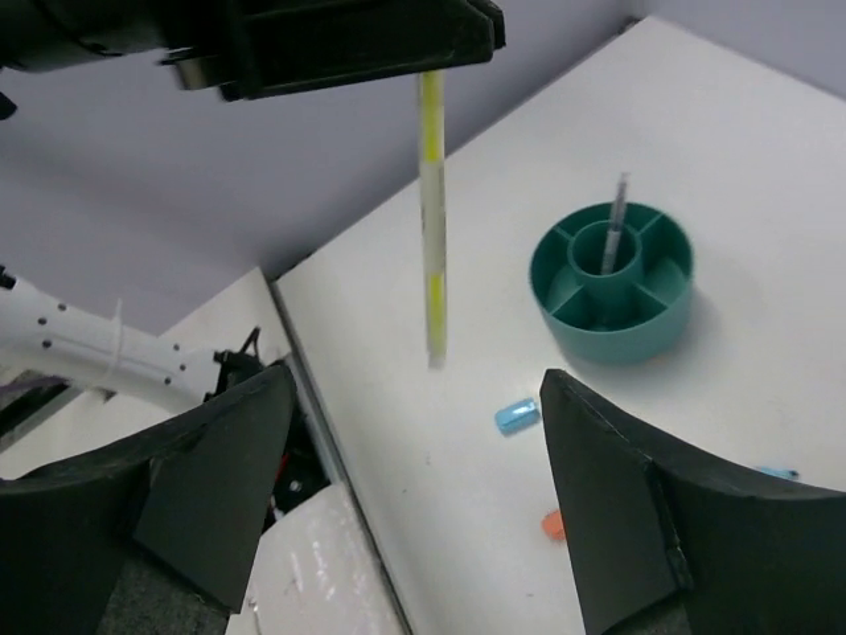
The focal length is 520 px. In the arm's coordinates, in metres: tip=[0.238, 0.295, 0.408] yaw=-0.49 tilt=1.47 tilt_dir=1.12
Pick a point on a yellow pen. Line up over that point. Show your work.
Yellow pen: at (430, 82)
Going straight down, the gripper lands at: (595, 569)
Gap right in the picture: about 0.014 m, after correcting for the viewing angle (in raw pixels, the point is left of the landing spot)
Gap up in the picture: about 0.106 m
Picture right, in the arm's axes = (cos(yaw), sin(yaw)) = (cos(-0.49), sin(-0.49)) = (0.882, -0.471)
Picture up, in the arm's axes = (-sin(yaw), cos(yaw)) = (0.471, 0.882)
Move = gap right * picture right + gap up * picture up = 0.014 * (0.882, -0.471) + 0.106 * (0.471, 0.882) = (0.062, 0.087) m
Target = tip + move = (0.238, 0.295) + (0.062, 0.087) = (0.300, 0.382) m
Length of the move = sqrt(0.062^2 + 0.087^2) = 0.107 m
Lined up already (within 0.02 m)? 0.107 >= 0.02, so no
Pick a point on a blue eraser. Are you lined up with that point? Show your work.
Blue eraser: at (516, 417)
Going straight down, the gripper lands at: (595, 569)
Gap right in the picture: about -0.053 m
Gap up in the picture: about 0.143 m
Picture right, in the arm's axes = (cos(yaw), sin(yaw)) = (cos(-0.49), sin(-0.49)) = (0.882, -0.471)
Picture up, in the arm's axes = (-sin(yaw), cos(yaw)) = (0.471, 0.882)
Move = gap right * picture right + gap up * picture up = -0.053 * (0.882, -0.471) + 0.143 * (0.471, 0.882) = (0.021, 0.151) m
Target = tip + move = (0.238, 0.295) + (0.021, 0.151) = (0.259, 0.446) m
Length of the move = sqrt(0.021^2 + 0.151^2) = 0.152 m
Lined up (within 0.02 m)? 0.152 >= 0.02, so no
